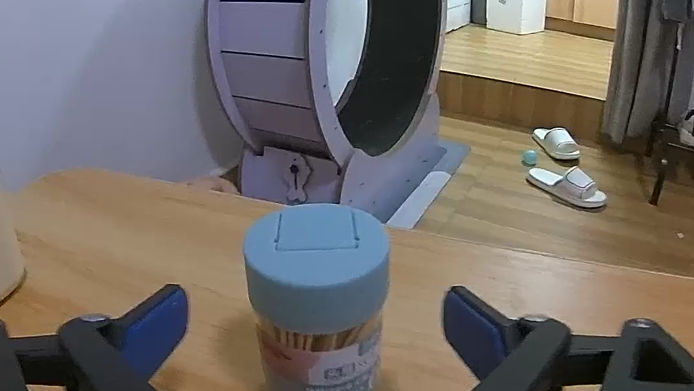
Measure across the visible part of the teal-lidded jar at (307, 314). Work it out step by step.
Real span ≈ 4.3 cm
Endpoints: (257, 321), (382, 306)
Apparent span = √((382 - 257)² + (321 - 306)²) = 126 px
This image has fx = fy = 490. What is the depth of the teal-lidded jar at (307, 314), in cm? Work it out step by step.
Distance from the camera = focal length × real span / apparent span = 490 × 4.3 / 126 = 16.7 cm
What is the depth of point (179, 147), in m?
1.20
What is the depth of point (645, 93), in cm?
136.0
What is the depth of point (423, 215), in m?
1.28
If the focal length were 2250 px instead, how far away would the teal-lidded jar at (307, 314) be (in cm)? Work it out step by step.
Distance from the camera = focal length × real span / apparent span = 2250 × 4.3 / 126 = 76.8 cm
